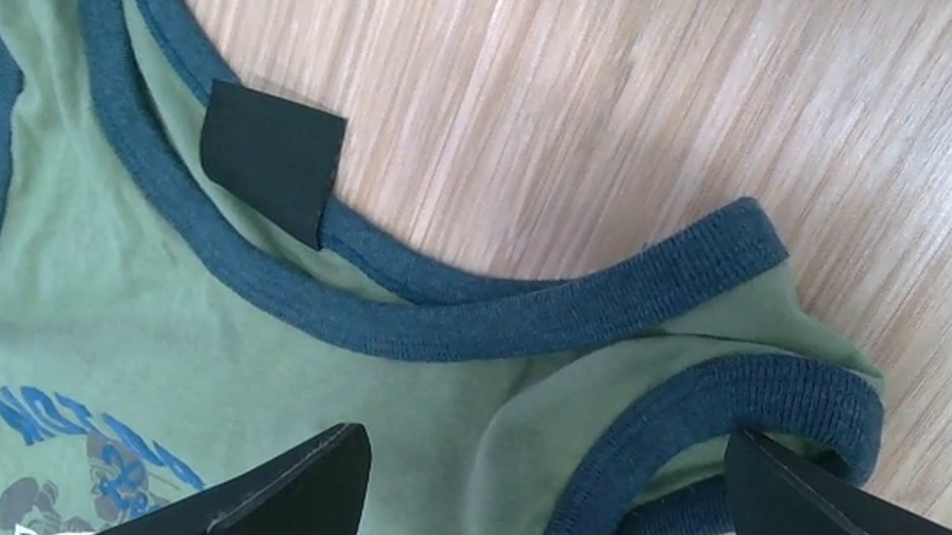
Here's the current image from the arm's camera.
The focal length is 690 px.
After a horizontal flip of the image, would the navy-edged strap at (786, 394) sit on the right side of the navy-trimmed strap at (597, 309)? no
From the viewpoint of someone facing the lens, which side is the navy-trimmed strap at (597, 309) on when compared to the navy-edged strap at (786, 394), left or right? right
